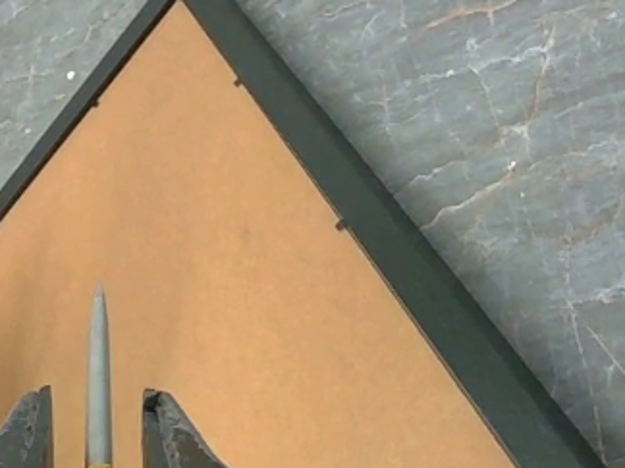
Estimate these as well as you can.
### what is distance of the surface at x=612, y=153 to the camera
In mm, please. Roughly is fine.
Depth: 354 mm.

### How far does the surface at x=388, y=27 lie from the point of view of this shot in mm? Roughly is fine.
Depth: 439 mm.

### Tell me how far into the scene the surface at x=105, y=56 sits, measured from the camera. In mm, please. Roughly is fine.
I'd say 538 mm.

